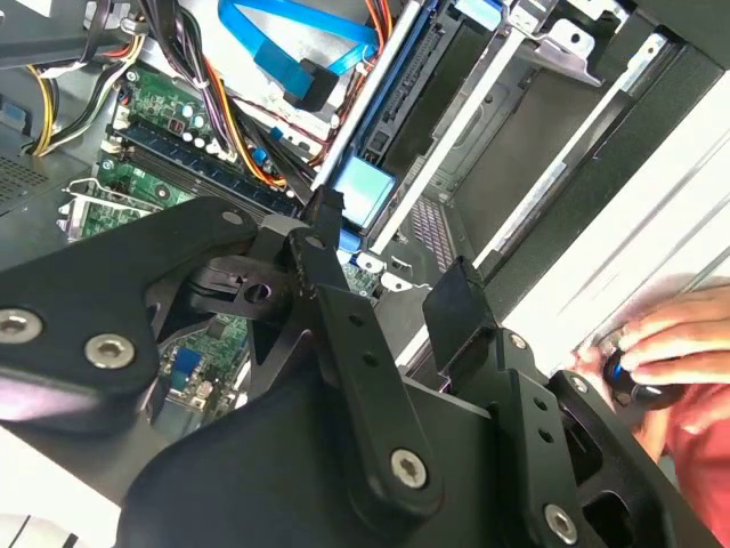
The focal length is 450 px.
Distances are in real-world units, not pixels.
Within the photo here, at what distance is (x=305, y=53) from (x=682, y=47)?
23.6 centimetres

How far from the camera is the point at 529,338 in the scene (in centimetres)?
43.4

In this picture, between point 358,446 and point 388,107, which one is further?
point 388,107

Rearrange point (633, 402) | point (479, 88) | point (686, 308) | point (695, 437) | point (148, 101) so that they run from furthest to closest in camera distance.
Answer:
1. point (695, 437)
2. point (633, 402)
3. point (686, 308)
4. point (148, 101)
5. point (479, 88)

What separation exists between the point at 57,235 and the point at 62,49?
0.17 m

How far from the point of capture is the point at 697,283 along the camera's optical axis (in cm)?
39.7

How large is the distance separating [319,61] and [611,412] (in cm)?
29.5

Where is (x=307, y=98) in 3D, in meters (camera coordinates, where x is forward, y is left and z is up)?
(0.139, 0.017, 0.053)

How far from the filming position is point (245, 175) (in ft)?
1.09

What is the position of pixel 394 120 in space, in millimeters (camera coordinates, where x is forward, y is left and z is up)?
(188, -13, 63)

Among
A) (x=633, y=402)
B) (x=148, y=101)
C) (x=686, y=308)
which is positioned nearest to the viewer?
(x=148, y=101)

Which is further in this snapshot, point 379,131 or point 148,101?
point 148,101

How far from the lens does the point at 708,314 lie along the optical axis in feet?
1.20

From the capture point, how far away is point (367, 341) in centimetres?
8.2

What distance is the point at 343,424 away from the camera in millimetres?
68

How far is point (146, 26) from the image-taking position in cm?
27.9

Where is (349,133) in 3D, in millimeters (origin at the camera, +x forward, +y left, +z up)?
(197, 6, 60)

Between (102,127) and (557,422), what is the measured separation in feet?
1.22

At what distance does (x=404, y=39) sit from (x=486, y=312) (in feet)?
0.39

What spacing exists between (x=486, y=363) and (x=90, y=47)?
0.869ft

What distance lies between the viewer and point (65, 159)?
0.35 metres

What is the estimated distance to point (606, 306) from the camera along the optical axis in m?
0.41

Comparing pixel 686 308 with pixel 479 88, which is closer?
pixel 479 88
